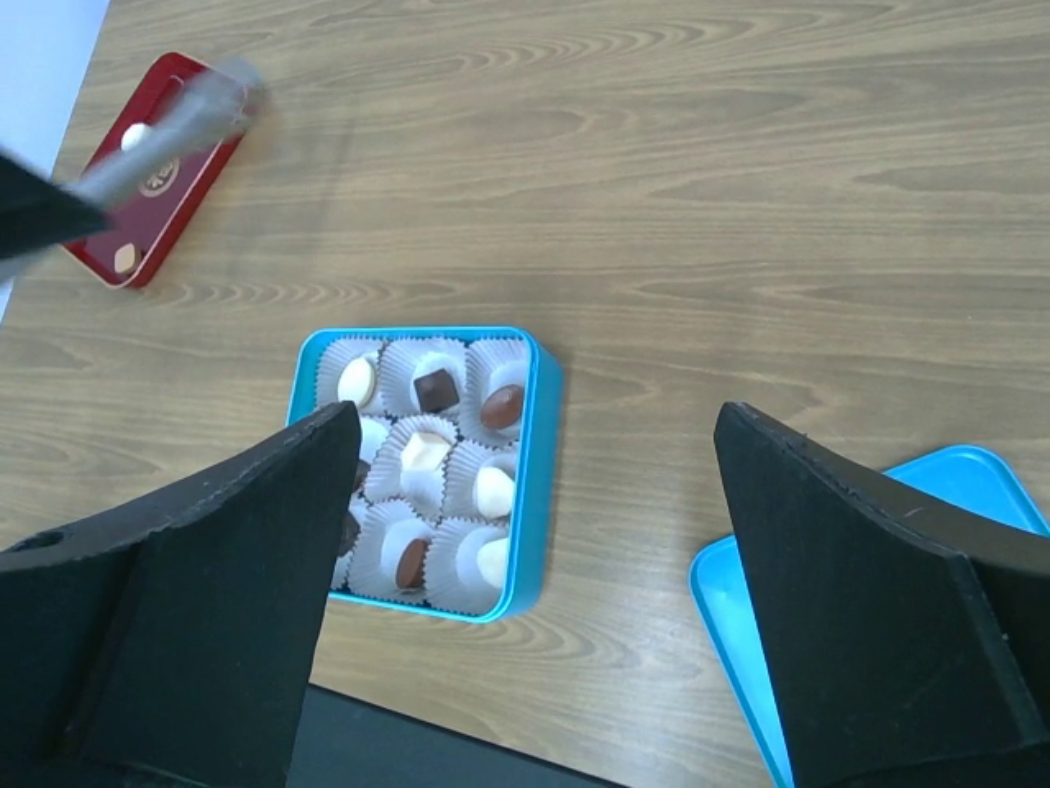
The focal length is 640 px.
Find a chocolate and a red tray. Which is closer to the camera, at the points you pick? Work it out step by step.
Chocolate: pixel (435, 389), depth ≈ 47.0 cm
Red tray: pixel (151, 220), depth ≈ 64.7 cm
Compare the depths: 47.0 < 64.7
Closer to the camera: chocolate
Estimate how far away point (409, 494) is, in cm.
45.1
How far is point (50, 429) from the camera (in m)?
0.633
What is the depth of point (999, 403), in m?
0.361
